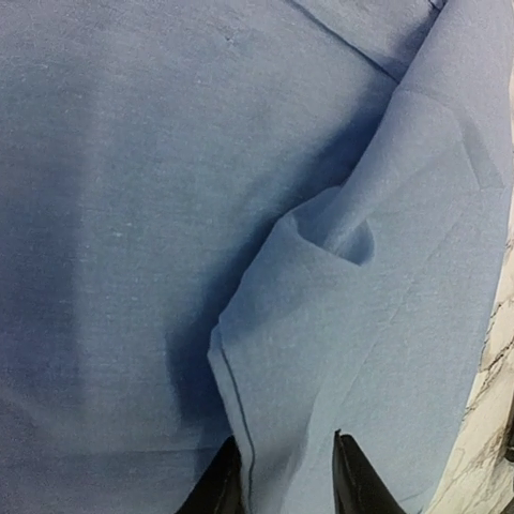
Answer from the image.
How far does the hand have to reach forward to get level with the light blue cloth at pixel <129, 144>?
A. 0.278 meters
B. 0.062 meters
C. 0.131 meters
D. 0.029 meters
D. 0.029 meters
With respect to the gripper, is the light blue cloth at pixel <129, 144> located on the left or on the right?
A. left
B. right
A. left
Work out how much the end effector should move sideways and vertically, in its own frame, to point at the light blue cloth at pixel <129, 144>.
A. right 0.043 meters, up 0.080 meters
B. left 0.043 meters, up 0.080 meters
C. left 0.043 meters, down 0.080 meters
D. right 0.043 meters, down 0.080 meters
B. left 0.043 meters, up 0.080 meters
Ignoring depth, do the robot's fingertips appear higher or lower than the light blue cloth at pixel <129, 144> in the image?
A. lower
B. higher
A. lower
